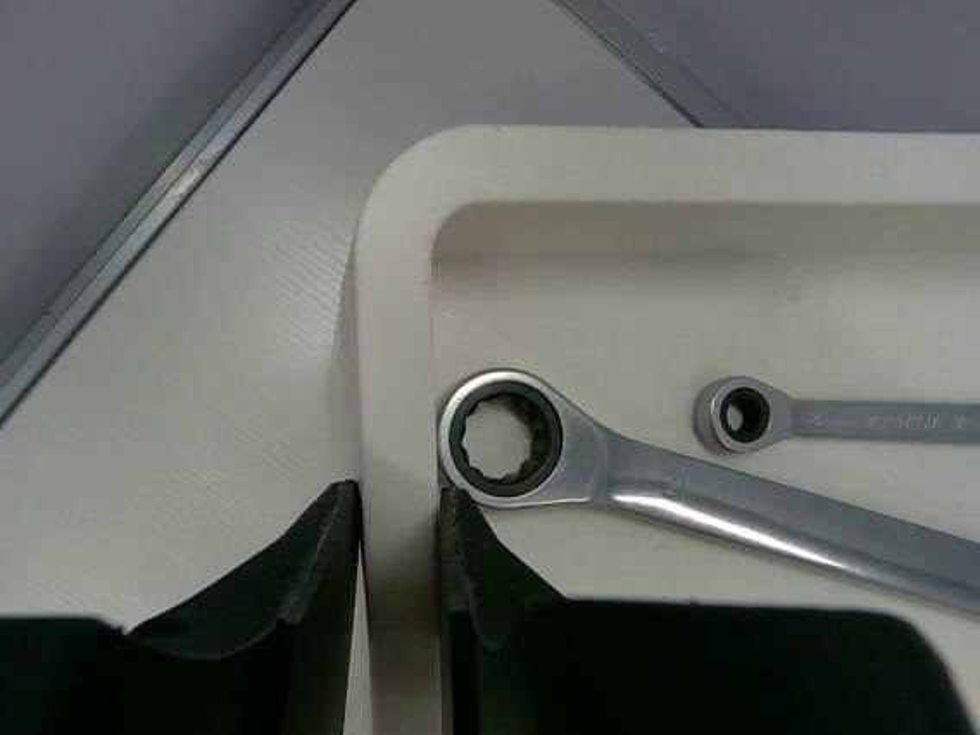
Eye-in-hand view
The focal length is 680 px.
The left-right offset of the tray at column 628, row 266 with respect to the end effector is five centimetres right.
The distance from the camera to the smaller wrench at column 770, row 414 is sixteen centimetres.
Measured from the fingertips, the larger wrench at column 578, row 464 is four centimetres away.
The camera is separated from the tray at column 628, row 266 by sixteen centimetres.
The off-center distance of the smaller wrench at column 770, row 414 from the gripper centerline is nine centimetres right.
